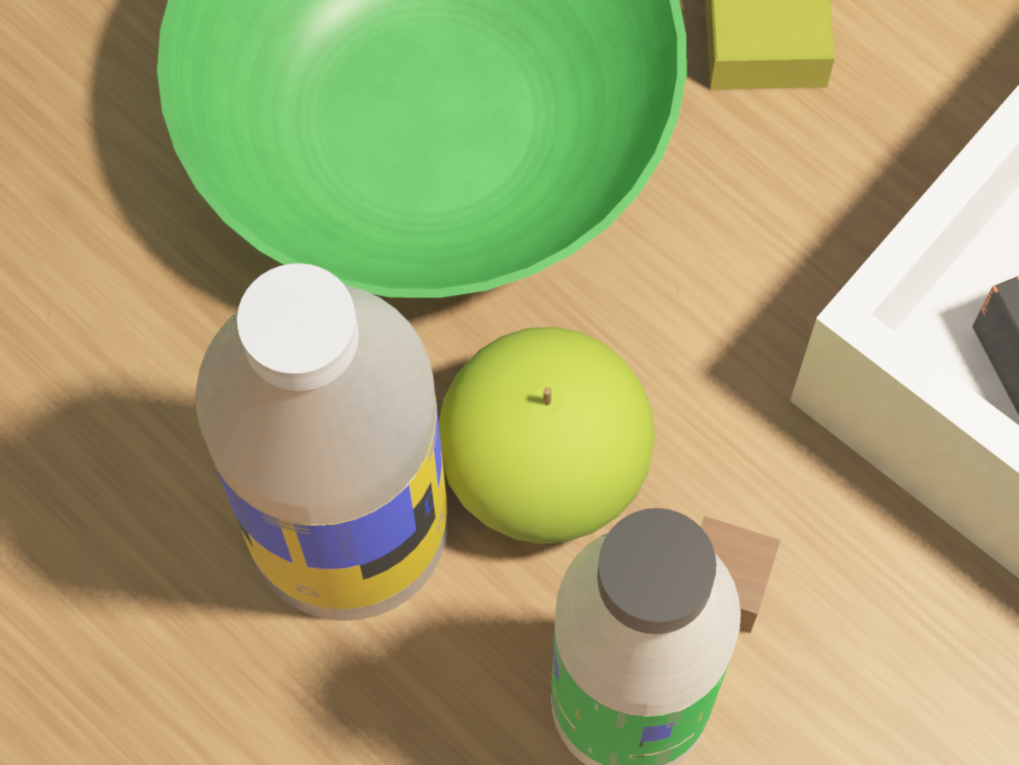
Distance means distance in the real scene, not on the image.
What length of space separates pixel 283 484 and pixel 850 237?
0.843ft

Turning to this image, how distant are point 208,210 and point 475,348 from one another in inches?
4.15

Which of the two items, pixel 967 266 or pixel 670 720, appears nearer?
pixel 670 720

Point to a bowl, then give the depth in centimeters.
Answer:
(421,128), 80.7 centimeters

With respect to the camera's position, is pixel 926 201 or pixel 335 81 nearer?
pixel 926 201

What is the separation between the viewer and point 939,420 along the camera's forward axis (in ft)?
2.30

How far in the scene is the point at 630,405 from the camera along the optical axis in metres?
0.72

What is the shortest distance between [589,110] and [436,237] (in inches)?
2.73

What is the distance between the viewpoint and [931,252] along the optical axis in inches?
28.63

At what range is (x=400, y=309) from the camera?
78.9 cm

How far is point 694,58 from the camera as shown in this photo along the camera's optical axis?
2.692 ft

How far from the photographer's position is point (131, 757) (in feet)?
2.42

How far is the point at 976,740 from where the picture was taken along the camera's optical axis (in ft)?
2.42

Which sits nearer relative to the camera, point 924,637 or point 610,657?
point 610,657

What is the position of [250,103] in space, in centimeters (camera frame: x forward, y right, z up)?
(79.9, -8.9, 9.6)

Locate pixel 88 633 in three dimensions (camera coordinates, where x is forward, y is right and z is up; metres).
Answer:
(0.751, -0.136, -0.081)

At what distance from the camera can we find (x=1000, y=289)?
746 millimetres

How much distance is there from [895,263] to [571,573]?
0.510 feet
